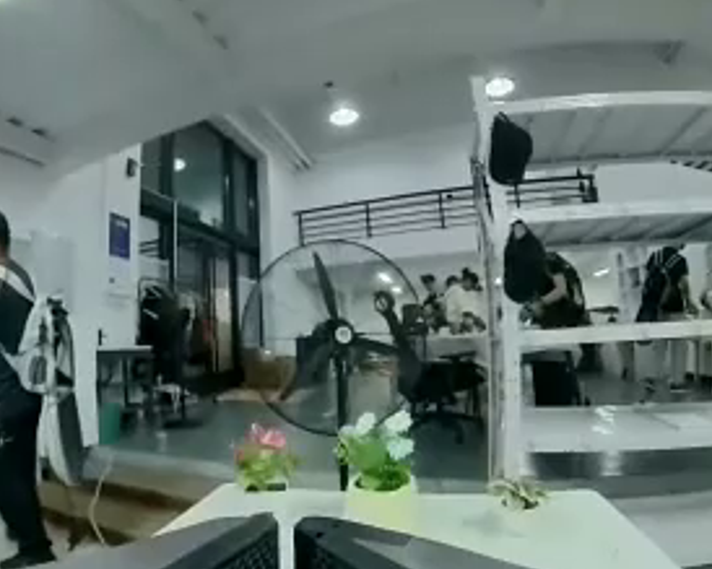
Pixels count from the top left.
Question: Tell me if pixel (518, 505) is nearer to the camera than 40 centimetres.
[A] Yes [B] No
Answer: [B] No

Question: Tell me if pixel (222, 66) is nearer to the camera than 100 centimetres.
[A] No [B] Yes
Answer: [A] No

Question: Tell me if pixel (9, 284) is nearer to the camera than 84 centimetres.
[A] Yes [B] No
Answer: [B] No

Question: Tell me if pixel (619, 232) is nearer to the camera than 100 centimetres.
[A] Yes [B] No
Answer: [B] No

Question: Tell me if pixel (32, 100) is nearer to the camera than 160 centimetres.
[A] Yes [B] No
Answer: [B] No

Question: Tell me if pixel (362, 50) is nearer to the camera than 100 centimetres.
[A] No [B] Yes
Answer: [A] No

